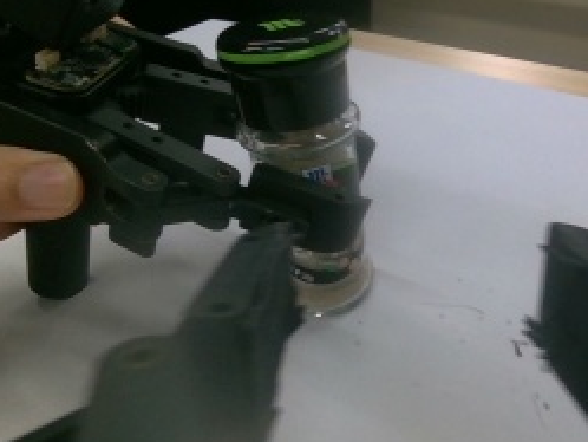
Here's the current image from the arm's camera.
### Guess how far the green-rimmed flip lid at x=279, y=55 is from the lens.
I'd say 14.8 cm.

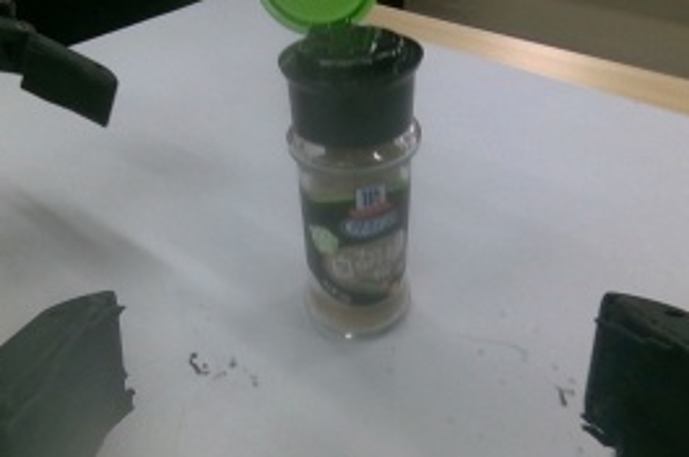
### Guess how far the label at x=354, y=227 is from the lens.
I'd say 18.3 cm.

